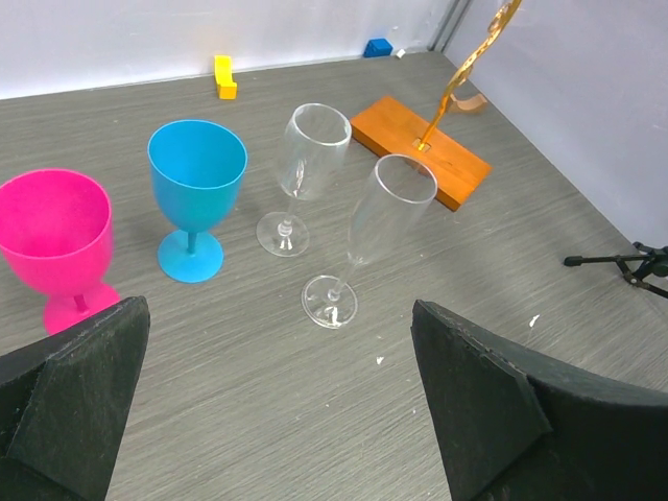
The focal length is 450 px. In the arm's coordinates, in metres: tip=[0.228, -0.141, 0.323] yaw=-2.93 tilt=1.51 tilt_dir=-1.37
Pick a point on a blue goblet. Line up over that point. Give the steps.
Blue goblet: at (196, 150)
Going straight down, the gripper lands at: (209, 479)
Error right in the picture ≈ -0.047 m
Error up in the picture ≈ 0.261 m
Picture right, in the arm's axes = (cos(yaw), sin(yaw)) = (cos(-2.93), sin(-2.93)) = (-0.978, -0.210)
Picture up, in the arm's axes = (-sin(yaw), cos(yaw)) = (0.210, -0.978)
Move = error right × picture right + error up × picture up = -0.047 × (-0.978, -0.210) + 0.261 × (0.210, -0.978) = (0.101, -0.245) m
Target = tip + move = (0.228, -0.141) + (0.101, -0.245) = (0.329, -0.386) m
Length of the move = √(0.101² + (-0.245)²) = 0.265 m
Lined up before moving (within 0.02 m)? 0.265 ≥ 0.02, so no
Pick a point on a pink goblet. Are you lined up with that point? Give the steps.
Pink goblet: at (48, 208)
Going straight down, the gripper lands at: (209, 479)
Error right in the picture ≈ -0.158 m
Error up in the picture ≈ 0.174 m
Picture right, in the arm's axes = (cos(yaw), sin(yaw)) = (cos(-2.93), sin(-2.93)) = (-0.978, -0.210)
Picture up, in the arm's axes = (-sin(yaw), cos(yaw)) = (0.210, -0.978)
Move = error right × picture right + error up × picture up = -0.158 × (-0.978, -0.210) + 0.174 × (0.210, -0.978) = (0.191, -0.137) m
Target = tip + move = (0.228, -0.141) + (0.191, -0.137) = (0.419, -0.278) m
Length of the move = √(0.191² + (-0.137)²) = 0.235 m
Lined up (within 0.02 m)? 0.235 ≥ 0.02, so no
